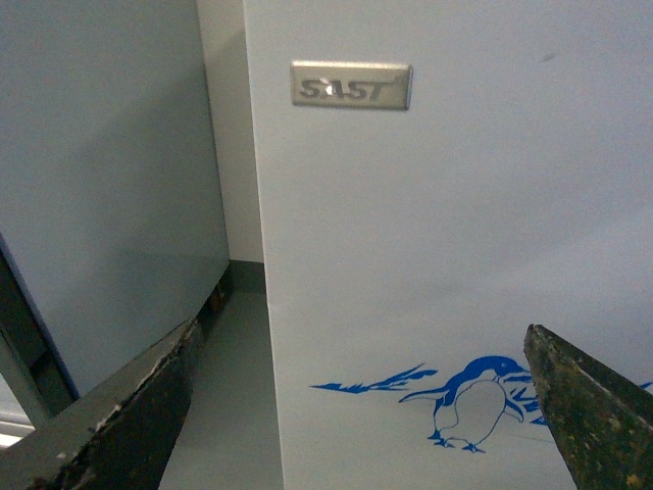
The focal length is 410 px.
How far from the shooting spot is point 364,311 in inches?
13.25

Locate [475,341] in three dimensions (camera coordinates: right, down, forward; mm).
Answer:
(122, 74, 331)

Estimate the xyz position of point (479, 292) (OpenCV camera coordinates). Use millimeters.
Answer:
(115, 31, 305)

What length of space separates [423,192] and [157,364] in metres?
0.222

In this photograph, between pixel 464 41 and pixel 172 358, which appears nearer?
pixel 172 358

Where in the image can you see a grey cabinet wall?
(103, 184)

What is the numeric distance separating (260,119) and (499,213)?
6.61 inches

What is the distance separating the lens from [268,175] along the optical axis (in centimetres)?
28.1

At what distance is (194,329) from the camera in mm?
94

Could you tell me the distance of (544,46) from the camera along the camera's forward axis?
0.712 ft

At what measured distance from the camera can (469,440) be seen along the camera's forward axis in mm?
397

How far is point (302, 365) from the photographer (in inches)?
15.23

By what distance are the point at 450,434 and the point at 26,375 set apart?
1.597ft

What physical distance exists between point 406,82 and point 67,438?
0.760ft

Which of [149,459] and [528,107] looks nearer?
[149,459]

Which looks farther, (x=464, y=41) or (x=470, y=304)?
(x=470, y=304)

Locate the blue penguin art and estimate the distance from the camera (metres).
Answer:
[474,403], 0.369 metres

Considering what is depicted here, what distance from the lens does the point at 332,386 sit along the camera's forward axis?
0.392 meters

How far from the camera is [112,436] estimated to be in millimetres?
65
